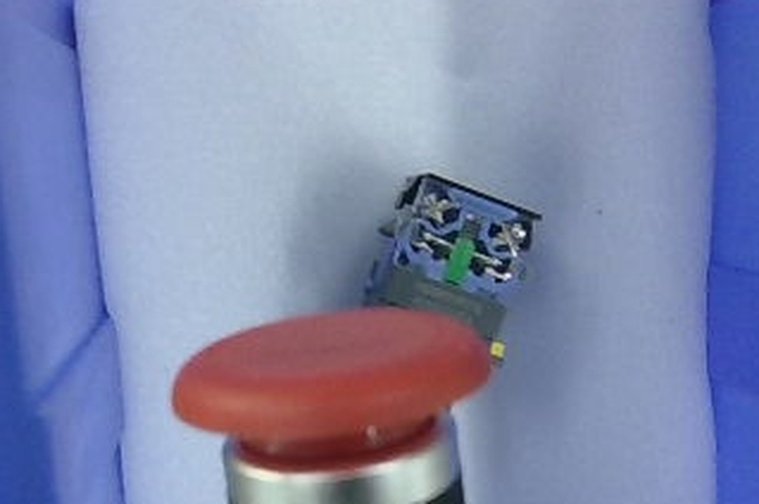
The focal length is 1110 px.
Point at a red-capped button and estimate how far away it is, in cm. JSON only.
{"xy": [358, 379], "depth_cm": 14.7}
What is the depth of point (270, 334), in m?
0.171
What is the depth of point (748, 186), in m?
0.300
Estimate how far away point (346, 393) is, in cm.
14.6
